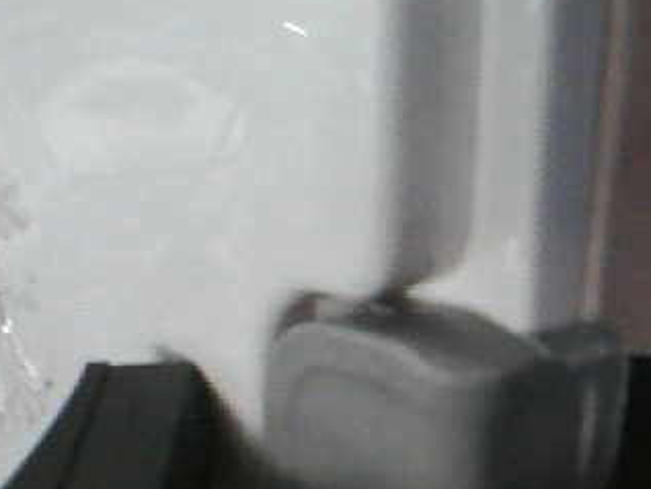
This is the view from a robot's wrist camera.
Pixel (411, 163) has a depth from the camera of 0.09 m.
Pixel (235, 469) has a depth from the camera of 0.11 m.
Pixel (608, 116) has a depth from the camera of 0.09 m.
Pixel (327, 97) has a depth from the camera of 0.09 m.
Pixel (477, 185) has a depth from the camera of 0.09 m.
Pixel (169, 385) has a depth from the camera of 0.11 m.
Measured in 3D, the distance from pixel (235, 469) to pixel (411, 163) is 0.04 m.
